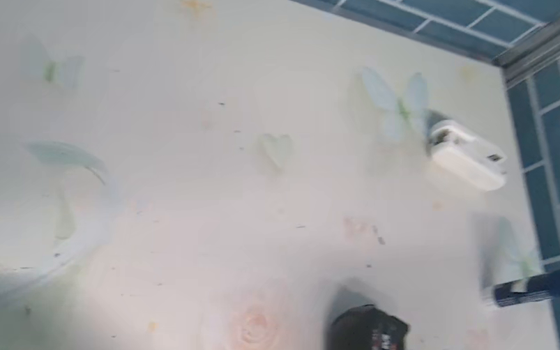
Input: Between pixel <51, 263> and pixel <247, 123>, which is at greater depth?
Output: pixel <247, 123>
Input: Is pixel <515, 293> more remote from the camera than pixel <31, 236>? Reply YES or NO.
Output: YES
Input: Say how far pixel <515, 293> is from pixel <130, 24>. (Unit: mm)
Output: 447 millimeters
